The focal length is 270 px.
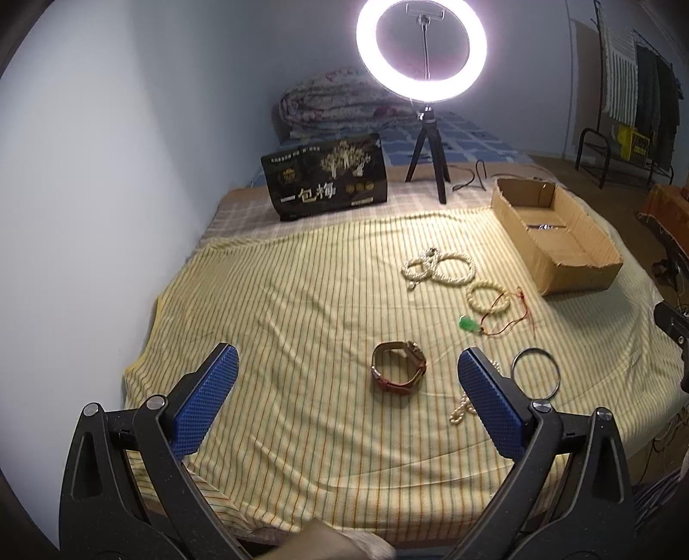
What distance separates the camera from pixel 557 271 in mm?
260

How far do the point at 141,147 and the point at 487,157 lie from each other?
943 mm

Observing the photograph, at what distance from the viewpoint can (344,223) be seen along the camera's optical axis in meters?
0.498

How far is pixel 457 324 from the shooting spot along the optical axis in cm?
30.1

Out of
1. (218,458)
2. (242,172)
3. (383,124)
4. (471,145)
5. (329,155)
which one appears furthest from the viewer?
(383,124)

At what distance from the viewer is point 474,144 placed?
85.8 centimetres

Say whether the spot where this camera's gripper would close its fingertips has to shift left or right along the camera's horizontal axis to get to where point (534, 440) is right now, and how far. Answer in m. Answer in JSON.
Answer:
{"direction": "right", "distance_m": 0.052}

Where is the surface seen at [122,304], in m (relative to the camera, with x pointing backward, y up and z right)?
(-0.306, -0.052, -0.350)

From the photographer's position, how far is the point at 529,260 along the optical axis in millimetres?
329

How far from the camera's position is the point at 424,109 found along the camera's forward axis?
0.448 m

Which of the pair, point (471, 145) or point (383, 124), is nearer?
point (471, 145)

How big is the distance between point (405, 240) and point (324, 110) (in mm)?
955

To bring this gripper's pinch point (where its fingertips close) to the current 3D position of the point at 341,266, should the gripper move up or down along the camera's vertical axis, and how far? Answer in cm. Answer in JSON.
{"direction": "up", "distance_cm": 4.2}

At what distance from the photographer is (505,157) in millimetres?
733

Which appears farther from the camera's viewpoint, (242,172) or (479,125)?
(479,125)

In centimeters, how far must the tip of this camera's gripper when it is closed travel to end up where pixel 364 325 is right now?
19.6

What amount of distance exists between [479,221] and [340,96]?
3.134 ft

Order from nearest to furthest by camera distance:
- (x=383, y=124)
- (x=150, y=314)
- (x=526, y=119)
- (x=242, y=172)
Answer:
(x=150, y=314), (x=242, y=172), (x=383, y=124), (x=526, y=119)

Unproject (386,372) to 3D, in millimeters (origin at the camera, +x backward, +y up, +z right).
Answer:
(-274, -110, 45)

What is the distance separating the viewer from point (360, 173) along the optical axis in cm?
50.0

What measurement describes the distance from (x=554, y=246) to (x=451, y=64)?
388mm

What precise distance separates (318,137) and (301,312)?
1.016 meters

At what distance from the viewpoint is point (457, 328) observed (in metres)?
0.297

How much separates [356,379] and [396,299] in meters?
0.122

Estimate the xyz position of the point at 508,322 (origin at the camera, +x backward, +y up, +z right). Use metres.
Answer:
(-0.287, -0.064, 0.208)

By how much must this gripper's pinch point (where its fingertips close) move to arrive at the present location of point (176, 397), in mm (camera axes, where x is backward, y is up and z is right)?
(63, -7, -55)

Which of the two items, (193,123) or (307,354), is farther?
(193,123)
